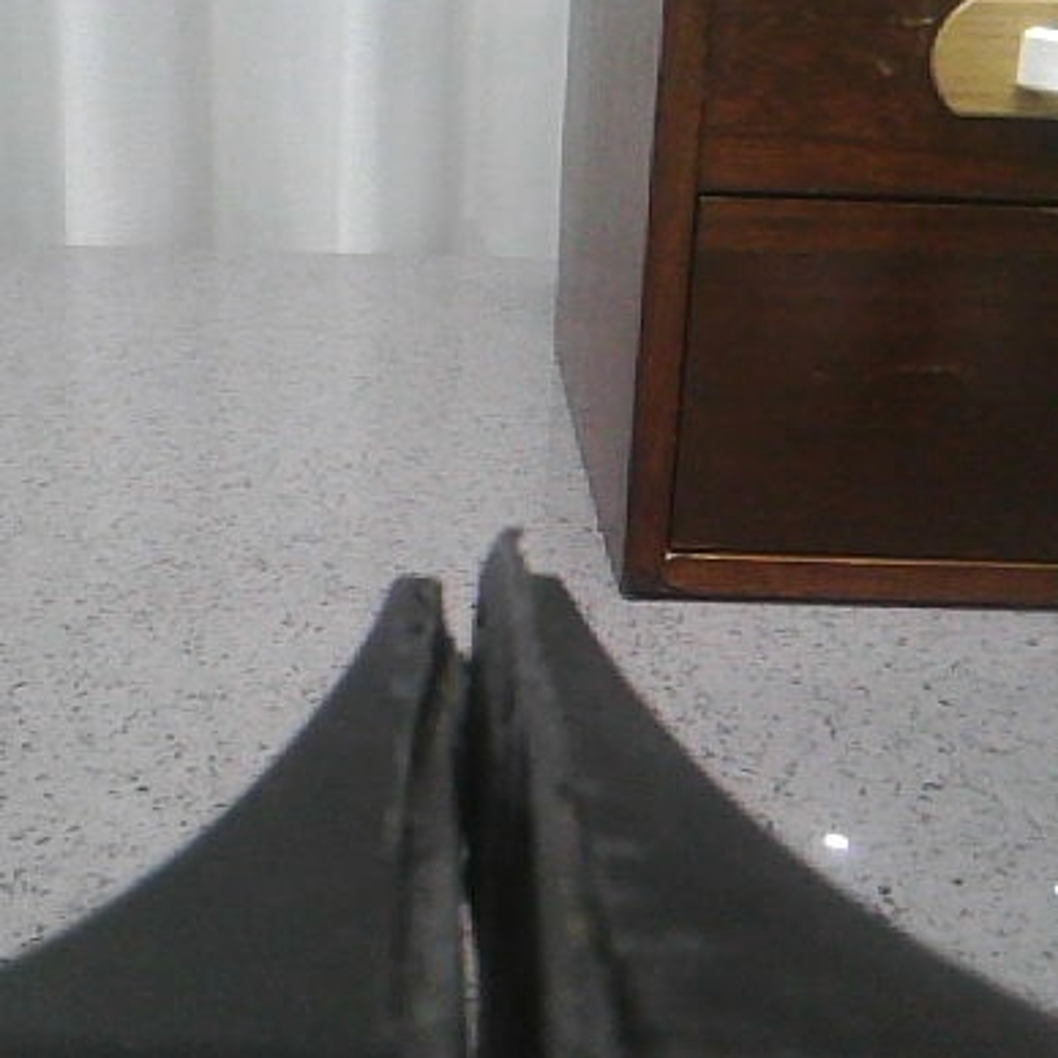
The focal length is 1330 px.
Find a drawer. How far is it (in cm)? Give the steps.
Location: (985, 385)
Endpoints: (1011, 563), (1017, 206)
Size in pixels = sqrt((1017 - 1011)^2 + (563 - 206)^2) = 357 px
Physical size ≈ 10.0 cm
Depth = focal length * physical size / size in pixels = 1330 * 10.0 / 357 = 37.3 cm
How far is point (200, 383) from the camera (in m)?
0.550
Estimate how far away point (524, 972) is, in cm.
7.5
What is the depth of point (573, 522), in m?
0.426
